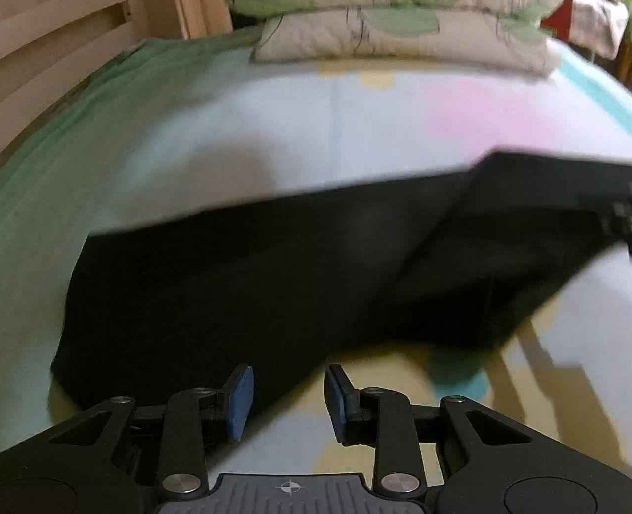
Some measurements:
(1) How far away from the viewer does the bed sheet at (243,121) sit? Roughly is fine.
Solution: about 45 centimeters
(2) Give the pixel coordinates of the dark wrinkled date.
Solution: I'd need a view that shows the dark wrinkled date, and this one doesn't.
